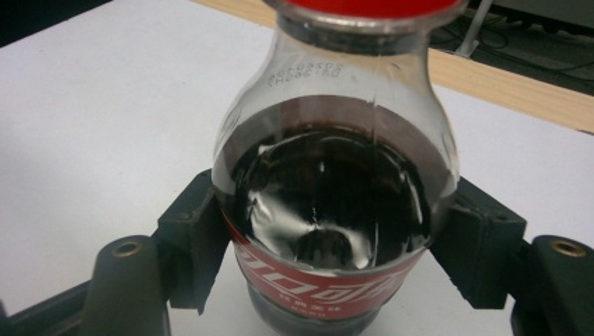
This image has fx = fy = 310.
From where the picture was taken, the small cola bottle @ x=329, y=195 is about 2.5 inches away.
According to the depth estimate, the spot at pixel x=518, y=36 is 55.7 inches from the camera.
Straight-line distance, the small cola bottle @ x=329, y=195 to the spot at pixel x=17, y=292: 7.9 inches.
